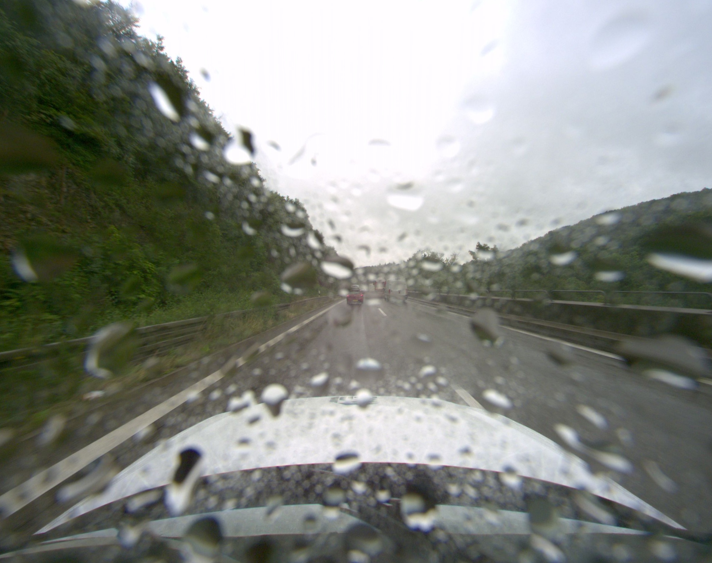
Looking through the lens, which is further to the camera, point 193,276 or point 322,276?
point 322,276

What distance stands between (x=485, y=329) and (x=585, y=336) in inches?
105

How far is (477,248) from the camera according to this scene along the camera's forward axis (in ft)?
126

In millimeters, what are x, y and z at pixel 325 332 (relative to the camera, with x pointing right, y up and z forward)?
(-1115, -1801, 10310)

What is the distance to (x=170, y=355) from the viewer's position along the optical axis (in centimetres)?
580

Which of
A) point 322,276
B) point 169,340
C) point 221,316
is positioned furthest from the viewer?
point 322,276

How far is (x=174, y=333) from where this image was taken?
6.01 meters

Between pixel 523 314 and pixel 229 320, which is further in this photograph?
pixel 523 314

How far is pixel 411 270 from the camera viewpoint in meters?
66.1

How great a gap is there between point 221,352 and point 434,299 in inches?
908

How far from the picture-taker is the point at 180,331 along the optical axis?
6401 mm

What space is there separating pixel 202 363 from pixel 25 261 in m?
6.53

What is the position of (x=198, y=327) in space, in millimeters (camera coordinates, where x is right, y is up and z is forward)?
(-3916, -1134, 7044)

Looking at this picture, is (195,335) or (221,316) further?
(221,316)

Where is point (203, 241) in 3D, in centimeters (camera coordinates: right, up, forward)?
(-764, 197, 1430)

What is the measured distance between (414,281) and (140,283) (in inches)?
1829

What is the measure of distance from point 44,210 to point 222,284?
7730 millimetres

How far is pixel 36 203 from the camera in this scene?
355 inches

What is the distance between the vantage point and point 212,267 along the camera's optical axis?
51.8ft

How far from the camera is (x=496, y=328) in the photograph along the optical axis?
34.3ft

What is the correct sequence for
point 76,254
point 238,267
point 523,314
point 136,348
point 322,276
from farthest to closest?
point 322,276 > point 238,267 > point 523,314 > point 76,254 > point 136,348

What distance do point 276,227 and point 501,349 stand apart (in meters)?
36.8

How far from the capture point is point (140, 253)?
10.6 meters
